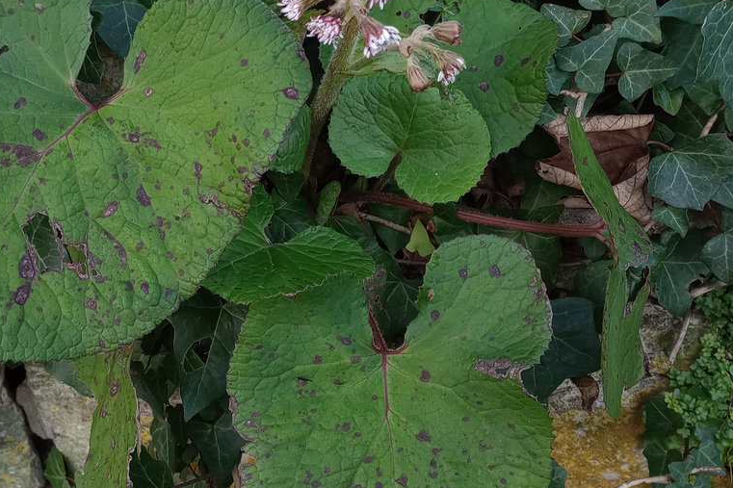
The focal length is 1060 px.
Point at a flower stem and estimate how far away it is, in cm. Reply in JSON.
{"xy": [329, 90], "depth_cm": 47.1}
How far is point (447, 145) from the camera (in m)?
0.480
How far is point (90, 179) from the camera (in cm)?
43.0
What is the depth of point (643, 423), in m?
0.578
